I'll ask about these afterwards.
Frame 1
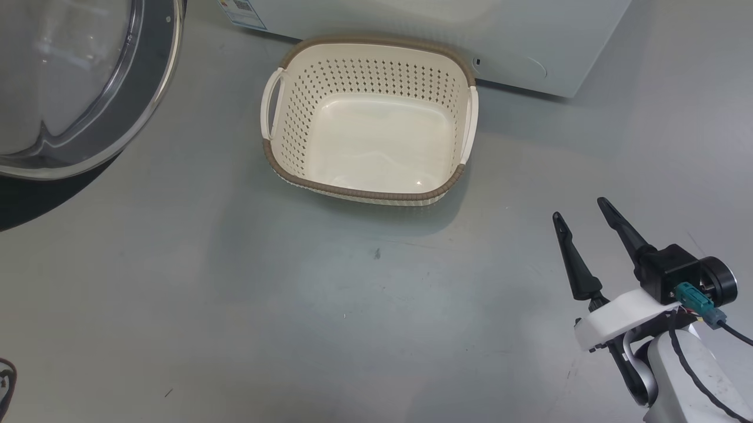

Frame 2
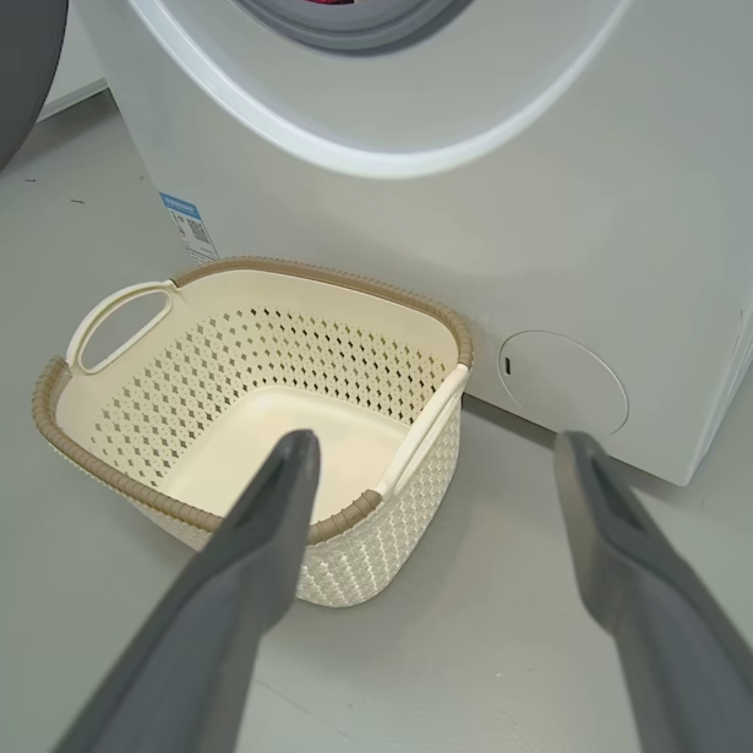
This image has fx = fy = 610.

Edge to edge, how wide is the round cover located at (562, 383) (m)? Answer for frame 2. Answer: Best guess: 0.110 m.
